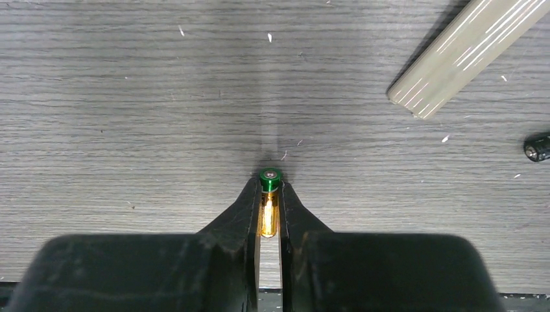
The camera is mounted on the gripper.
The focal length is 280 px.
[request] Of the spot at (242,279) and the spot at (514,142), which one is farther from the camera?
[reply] spot at (514,142)
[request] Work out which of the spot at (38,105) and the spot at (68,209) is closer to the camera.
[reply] spot at (38,105)
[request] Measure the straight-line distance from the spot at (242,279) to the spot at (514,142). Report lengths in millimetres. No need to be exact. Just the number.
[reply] 144
